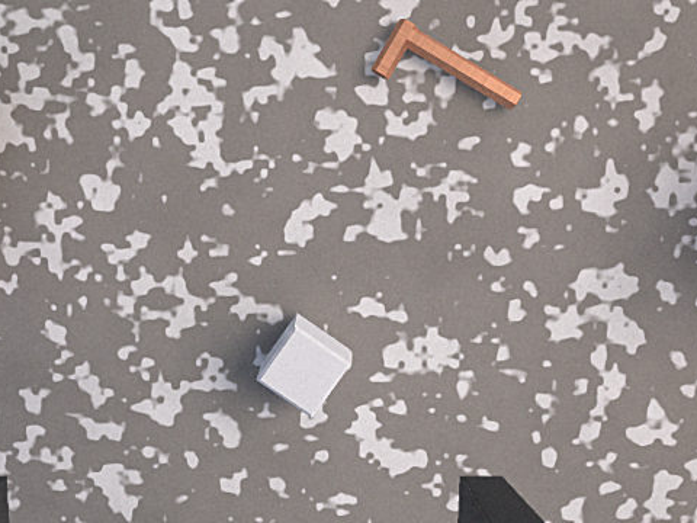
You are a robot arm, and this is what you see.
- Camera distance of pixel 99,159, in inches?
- Around 9.5 in.
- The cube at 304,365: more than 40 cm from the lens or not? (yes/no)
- no
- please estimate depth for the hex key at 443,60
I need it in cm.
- Maybe 23.6 cm.
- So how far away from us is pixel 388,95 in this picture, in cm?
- Depth: 24.3 cm.
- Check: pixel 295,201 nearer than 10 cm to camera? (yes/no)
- no
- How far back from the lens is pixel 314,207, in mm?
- 247 mm from the camera.
